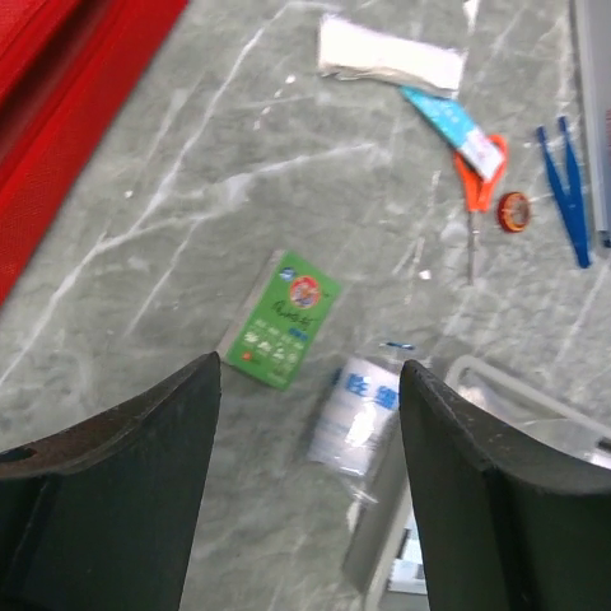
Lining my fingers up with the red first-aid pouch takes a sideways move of 3.7 inches to the left.
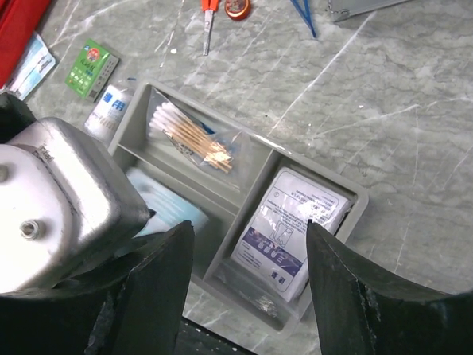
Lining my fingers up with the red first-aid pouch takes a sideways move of 10.5 inches to the left.
